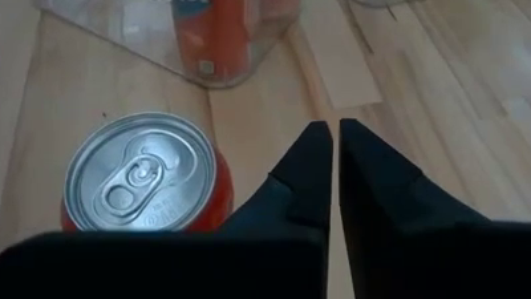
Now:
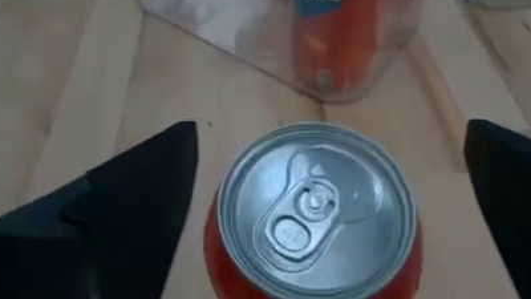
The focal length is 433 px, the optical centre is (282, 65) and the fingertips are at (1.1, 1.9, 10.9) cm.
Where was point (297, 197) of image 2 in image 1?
[128, 171]
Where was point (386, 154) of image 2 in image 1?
[203, 134]
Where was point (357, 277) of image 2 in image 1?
[169, 221]
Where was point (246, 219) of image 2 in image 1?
[87, 192]
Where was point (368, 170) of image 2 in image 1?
[188, 146]
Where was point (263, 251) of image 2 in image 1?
[99, 213]
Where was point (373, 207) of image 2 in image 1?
[188, 173]
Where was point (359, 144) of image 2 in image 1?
[183, 127]
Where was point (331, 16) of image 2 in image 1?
[203, 15]
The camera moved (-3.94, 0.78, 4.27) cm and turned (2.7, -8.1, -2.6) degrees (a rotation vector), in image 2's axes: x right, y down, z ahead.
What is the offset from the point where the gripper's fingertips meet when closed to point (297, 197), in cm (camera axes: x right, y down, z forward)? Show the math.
In image 1: (128, 171)
Lens distortion: small
With the camera's turn undone = (128, 171) rotated by (-2.7, 8.1, 2.6) degrees = (188, 183)
Shift in x = 188 - 297 = -109 px
Pixels from centre = 188 - 282 = -94 px
Depth = (focal length * move right - pixels from centre * move ahead) / shift = (433 * (-3.94) - (-94) * 4.27) / (-109) = (-1706.02 - (-401.38)) / (-109) = -1304.64 / (-109) = 12.0 cm
Right of the camera = (x - centre x) * depth / focal length = (297 - 282) * 12.0 / 433 = 0.4 cm
Down from the camera = (y - centre y) * depth / focal length = (197 - 65) * 12.0 / 433 = 3.7 cm
Offset = (right, down, depth) - fingertips = (0.4, 3.7, 12.0) - (1.1, 1.9, 10.9) = (-0.7, 1.8, 1.1) cm
Would the fingertips close on that exact spot? no
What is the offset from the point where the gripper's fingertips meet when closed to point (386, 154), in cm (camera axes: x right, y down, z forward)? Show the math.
In image 1: (203, 134)
Lens distortion: small
With the camera's turn undone = (203, 134) rotated by (-2.7, 8.1, 2.6) degrees = (261, 152)
Shift in x = 261 - 386 = -125 px
Pixels from centre = 261 - 282 = -21 px
Depth = (focal length * move right - pixels from centre * move ahead) / shift = (433 * (-3.94) - (-21) * 4.27) / (-125) = (-1706.02 - (-89.67)) / (-125) = -1616.35 / (-125) = 12.9 cm
Right of the camera = (x - centre x) * depth / focal length = (386 - 282) * 12.9 / 433 = 3.1 cm
Down from the camera = (y - centre y) * depth / focal length = (154 - 65) * 12.9 / 433 = 2.7 cm
Offset = (right, down, depth) - fingertips = (3.1, 2.7, 12.9) - (1.1, 1.9, 10.9) = (2.0, 0.8, 2.0) cm
Would the fingertips close on that exact spot? no
